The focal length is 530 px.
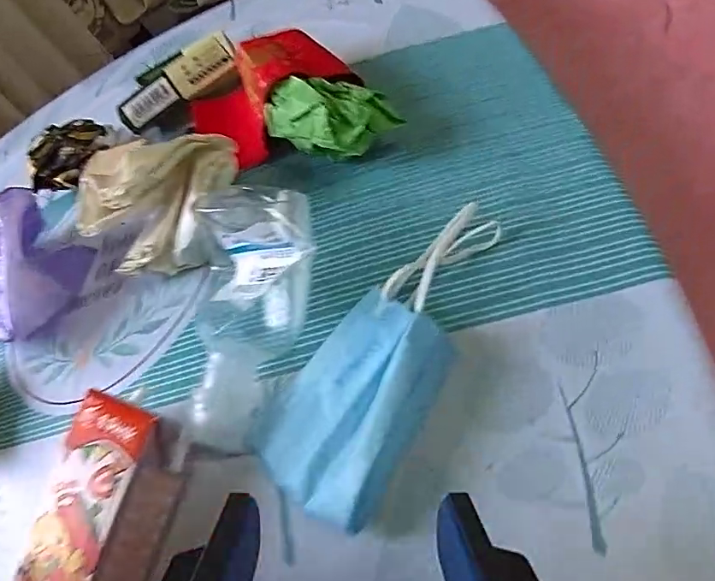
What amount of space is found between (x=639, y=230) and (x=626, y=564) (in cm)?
14.5

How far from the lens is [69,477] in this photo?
0.19 metres

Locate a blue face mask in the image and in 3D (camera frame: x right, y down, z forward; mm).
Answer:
[363,414], at (2, 45, 189)

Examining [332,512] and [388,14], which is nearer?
[332,512]

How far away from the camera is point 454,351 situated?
0.21 m

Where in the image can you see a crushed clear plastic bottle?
(251, 286)

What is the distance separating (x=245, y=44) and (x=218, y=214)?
14.2cm

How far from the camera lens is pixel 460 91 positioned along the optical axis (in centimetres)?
30.3

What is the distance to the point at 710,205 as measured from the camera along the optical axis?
1.175 feet

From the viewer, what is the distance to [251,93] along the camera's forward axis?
30.2 cm

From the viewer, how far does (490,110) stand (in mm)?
286

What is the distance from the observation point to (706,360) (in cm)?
17.6

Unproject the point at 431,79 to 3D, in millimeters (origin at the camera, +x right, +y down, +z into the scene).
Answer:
(47, -138, 317)

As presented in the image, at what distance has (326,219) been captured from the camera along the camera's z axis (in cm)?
27.8

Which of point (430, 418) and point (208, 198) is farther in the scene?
point (208, 198)

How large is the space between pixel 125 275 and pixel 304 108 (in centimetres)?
15.7

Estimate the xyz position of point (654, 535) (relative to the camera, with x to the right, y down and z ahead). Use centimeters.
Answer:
(10.8, 8.3, 15.0)

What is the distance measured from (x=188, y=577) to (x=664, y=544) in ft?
0.52

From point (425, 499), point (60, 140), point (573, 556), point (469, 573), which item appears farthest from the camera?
point (60, 140)
